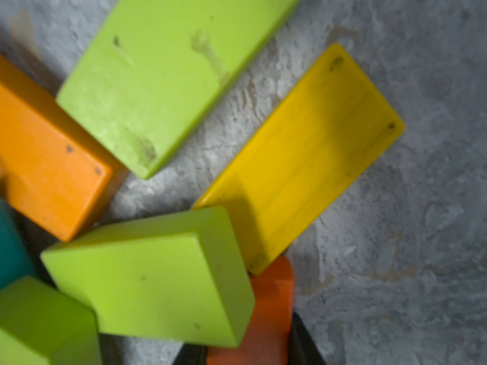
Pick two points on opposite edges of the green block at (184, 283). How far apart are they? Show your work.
Real size ≈ 5.3 cm
Opposite edges: (83, 302), (246, 272)
Size in the image = √((246 - 83)² + (302 - 272)²) = 166 px
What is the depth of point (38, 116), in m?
0.061
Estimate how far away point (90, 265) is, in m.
0.069
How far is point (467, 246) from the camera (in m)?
0.090
